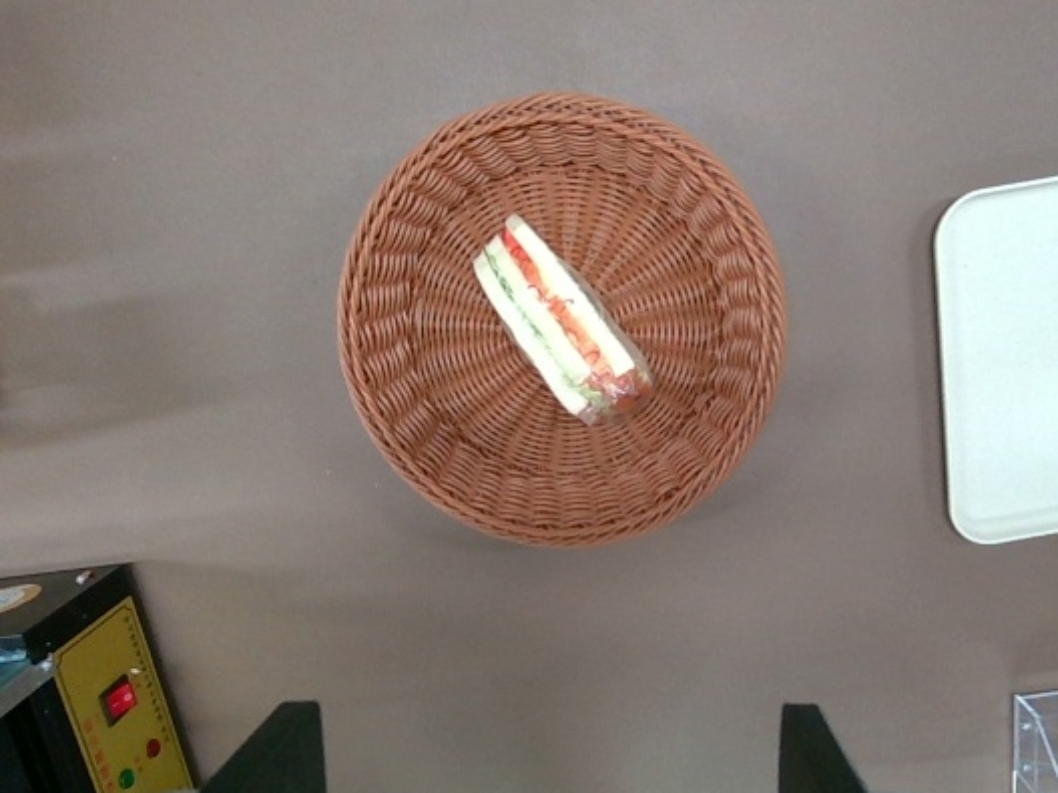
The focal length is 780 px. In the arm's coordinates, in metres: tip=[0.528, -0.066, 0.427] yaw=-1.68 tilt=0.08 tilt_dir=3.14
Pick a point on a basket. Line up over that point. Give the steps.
Basket: pixel (631, 199)
Going straight down, the gripper lands at: (590, 395)
Gap right in the image ≈ 0.030 m
Gap up in the image ≈ 0.136 m
Image right, in the arm's axes = (cos(yaw), sin(yaw)) = (cos(-1.68), sin(-1.68)) = (-0.109, -0.994)
Image up, in the arm's axes = (-sin(yaw), cos(yaw)) = (0.994, -0.109)
Move = gap right × image right + gap up × image up = 0.030 × (-0.109, -0.994) + 0.136 × (0.994, -0.109) = (0.132, -0.045) m
Target = tip + move = (0.528, -0.066) + (0.132, -0.045) = (0.660, -0.111) m
Length of the move = √(0.132² + (-0.045)²) = 0.139 m
Lined up before the move (within 0.02 m)? 0.139 ≥ 0.02, so no
